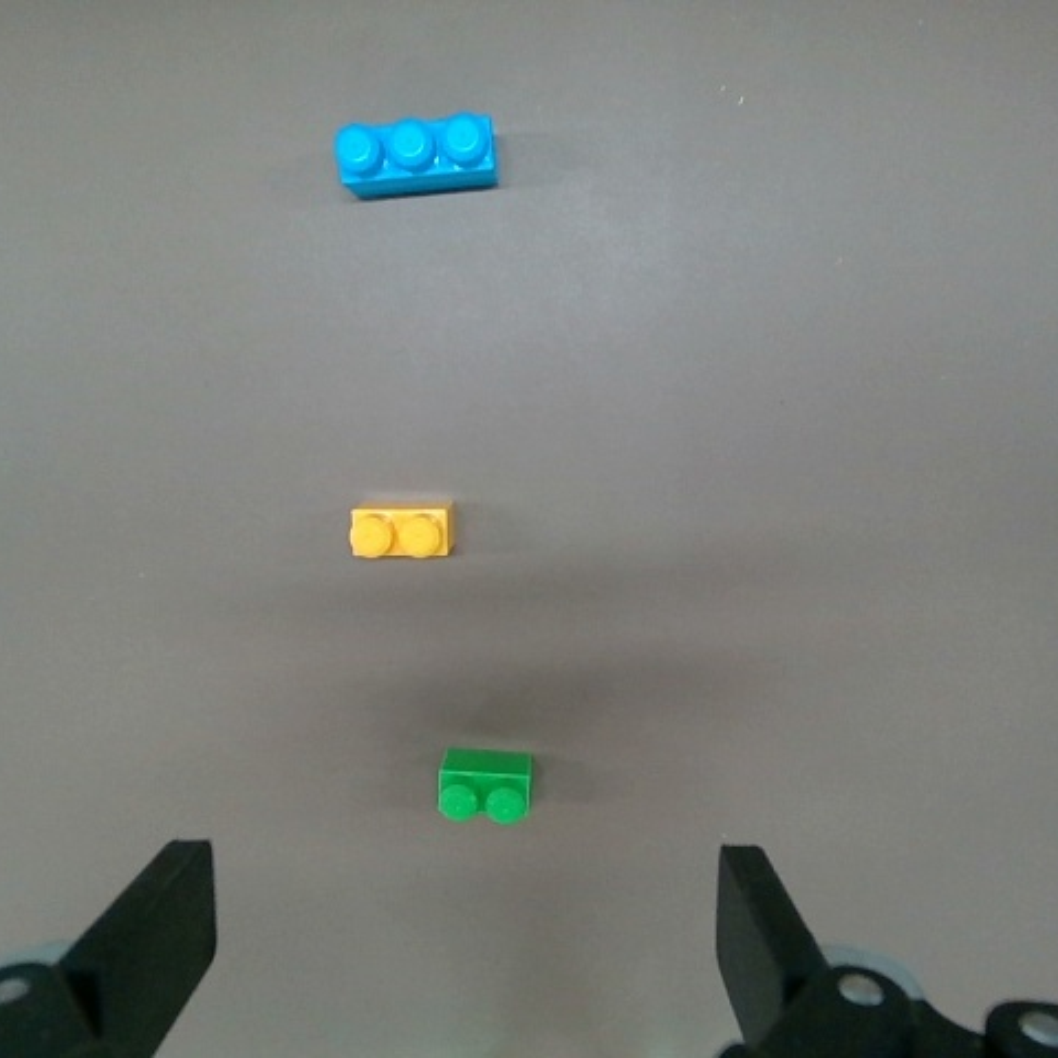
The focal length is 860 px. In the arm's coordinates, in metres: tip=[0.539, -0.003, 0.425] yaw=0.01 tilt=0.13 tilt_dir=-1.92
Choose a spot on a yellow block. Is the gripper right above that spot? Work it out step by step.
Yellow block: at (402, 530)
Where the gripper would land: (538, 498)
Gap right in the picture ≈ -0.085 m
Gap up in the picture ≈ -0.012 m
Picture right, in the arm's axes = (cos(yaw), sin(yaw)) = (cos(0.01), sin(0.01)) = (1.000, 0.010)
Picture up, in the arm's axes = (-sin(yaw), cos(yaw)) = (-0.010, 1.000)
Move = gap right × picture right + gap up × picture up = -0.085 × (1.000, 0.010) + (-0.012) × (-0.010, 1.000) = (-0.085, -0.013) m
New position = tip + move = (0.539, -0.003) + (-0.085, -0.013) = (0.454, -0.016) m
Length of the move = √((-0.085)² + (-0.013)²) = 0.086 m
Lined up (within 0.02 m)? 0.086 ≥ 0.02, so no
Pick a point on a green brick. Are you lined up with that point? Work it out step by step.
Green brick: at (481, 781)
Where the gripper would land: (538, 498)
Gap right in the picture ≈ -0.040 m
Gap up in the picture ≈ -0.188 m
Picture right, in the arm's axes = (cos(yaw), sin(yaw)) = (cos(0.01), sin(0.01)) = (1.000, 0.010)
Picture up, in the arm's axes = (-sin(yaw), cos(yaw)) = (-0.010, 1.000)
Move = gap right × picture right + gap up × picture up = -0.040 × (1.000, 0.010) + (-0.188) × (-0.010, 1.000) = (-0.038, -0.188) m
New position = tip + move = (0.539, -0.003) + (-0.038, -0.188) = (0.501, -0.191) m
Length of the move = √((-0.038)² + (-0.188)²) = 0.192 m
Lined up (within 0.02 m)? 0.192 ≥ 0.02, so no
